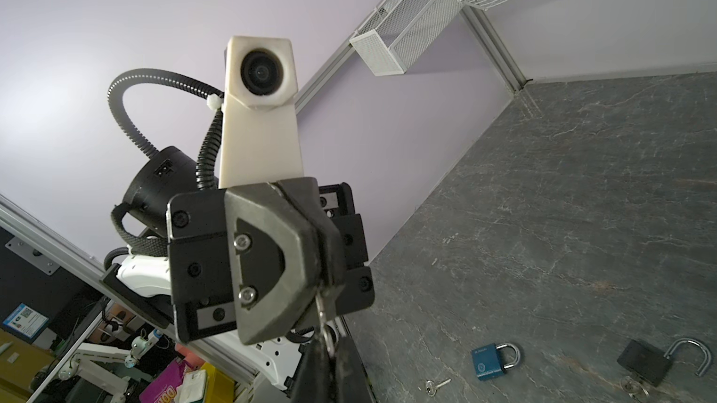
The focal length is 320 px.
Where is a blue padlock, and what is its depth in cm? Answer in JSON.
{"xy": [488, 366], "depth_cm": 42.6}
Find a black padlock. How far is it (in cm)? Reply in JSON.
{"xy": [642, 358], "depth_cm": 32.8}
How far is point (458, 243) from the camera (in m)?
0.63
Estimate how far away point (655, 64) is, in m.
0.56
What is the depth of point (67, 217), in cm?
68.1
